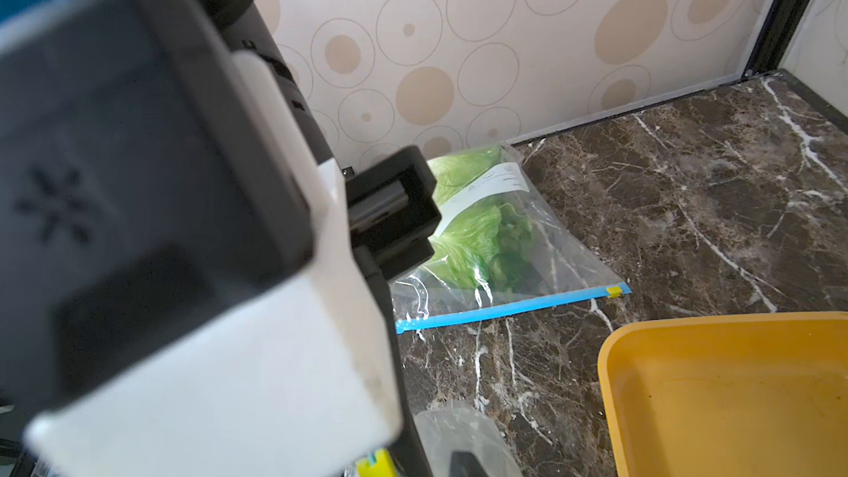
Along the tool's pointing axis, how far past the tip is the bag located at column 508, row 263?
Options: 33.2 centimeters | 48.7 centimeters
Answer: 33.2 centimeters
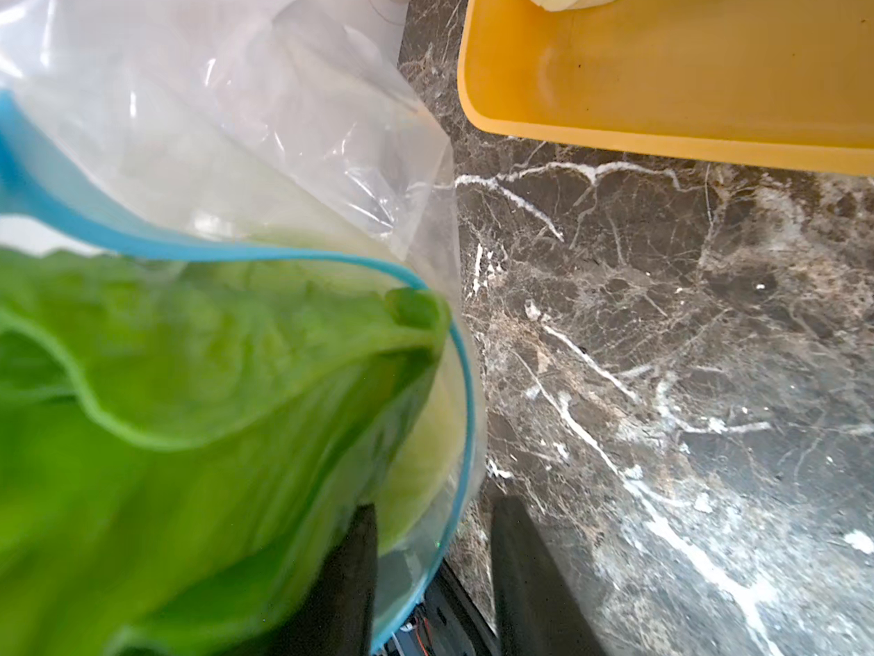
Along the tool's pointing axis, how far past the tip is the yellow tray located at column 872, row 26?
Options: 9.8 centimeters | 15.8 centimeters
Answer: 15.8 centimeters
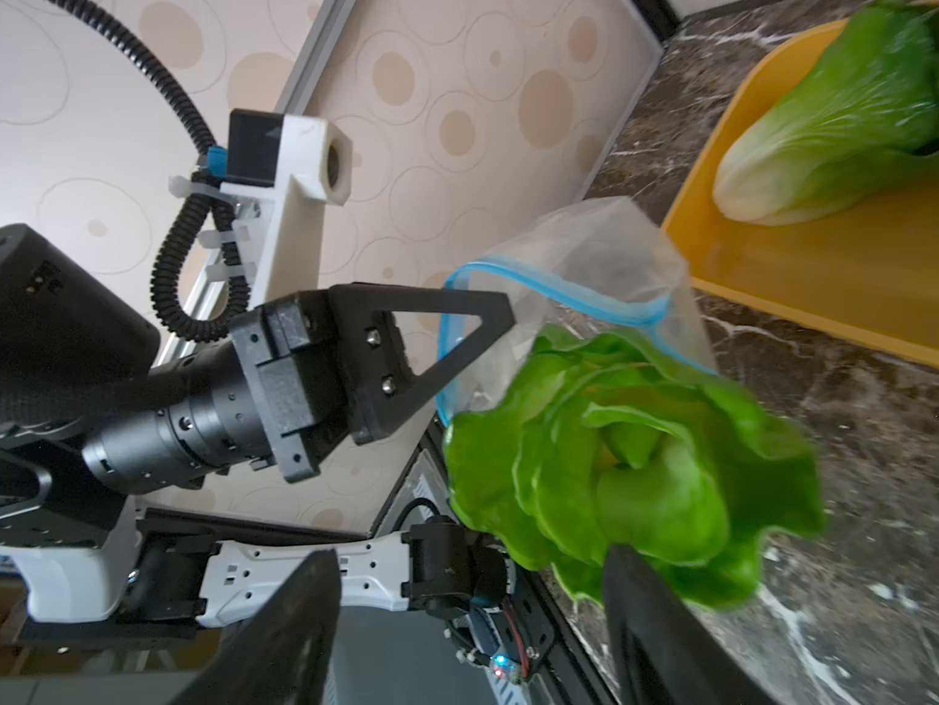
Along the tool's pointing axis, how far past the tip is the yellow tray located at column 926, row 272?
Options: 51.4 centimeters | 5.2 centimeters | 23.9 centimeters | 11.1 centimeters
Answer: 23.9 centimeters
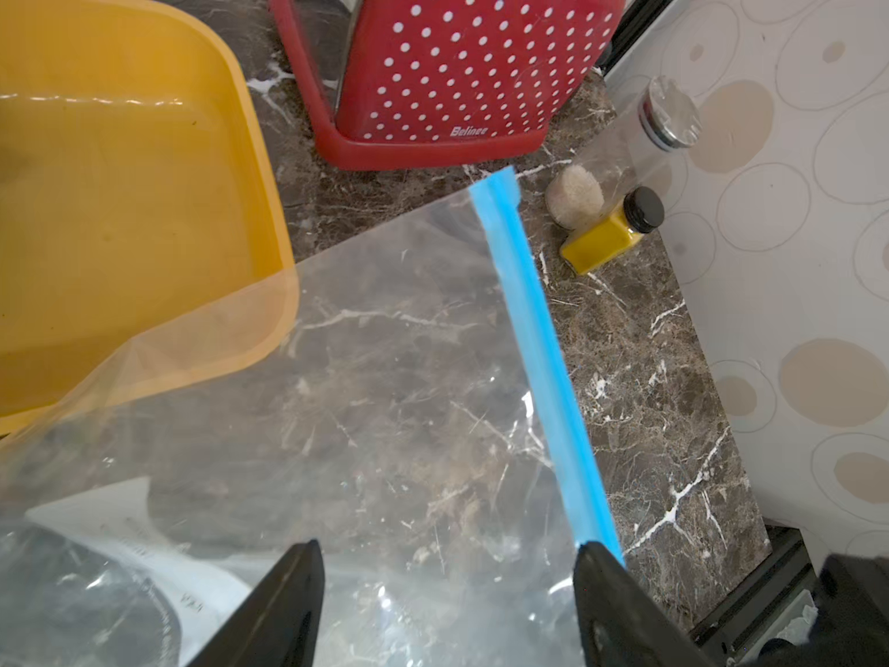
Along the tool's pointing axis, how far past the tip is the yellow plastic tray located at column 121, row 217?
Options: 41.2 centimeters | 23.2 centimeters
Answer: 23.2 centimeters
